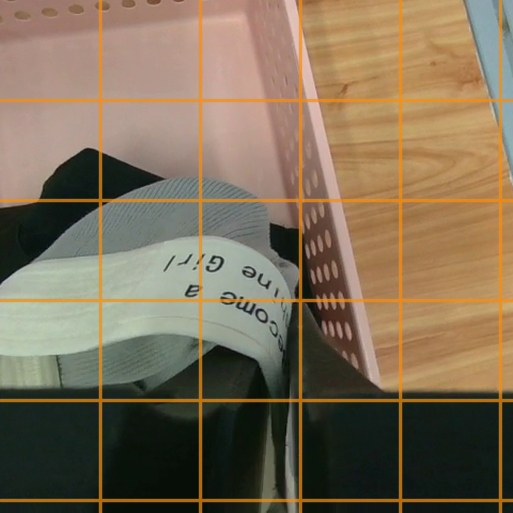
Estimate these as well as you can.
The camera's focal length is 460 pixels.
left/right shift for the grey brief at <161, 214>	left 44 millimeters
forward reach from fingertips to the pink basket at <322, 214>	76 millimeters
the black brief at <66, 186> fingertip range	166 millimeters
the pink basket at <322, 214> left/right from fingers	right 16 millimeters
